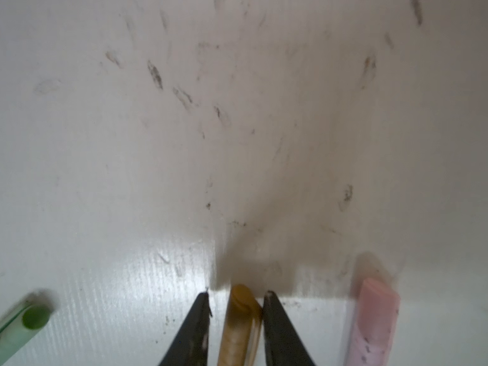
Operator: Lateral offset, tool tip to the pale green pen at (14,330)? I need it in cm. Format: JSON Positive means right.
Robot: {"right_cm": -11}
